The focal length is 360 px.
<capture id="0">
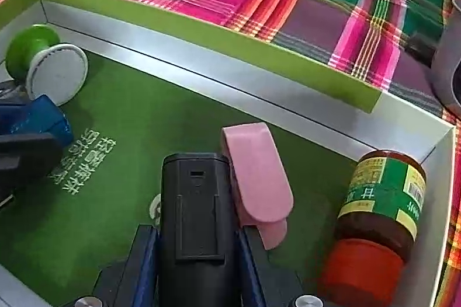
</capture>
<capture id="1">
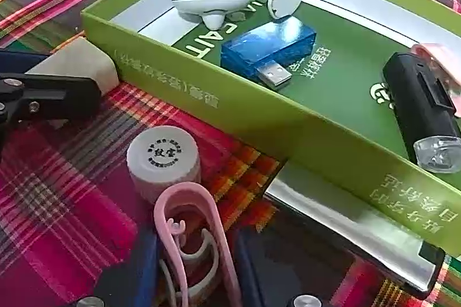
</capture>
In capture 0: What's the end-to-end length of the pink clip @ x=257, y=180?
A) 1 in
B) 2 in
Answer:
B
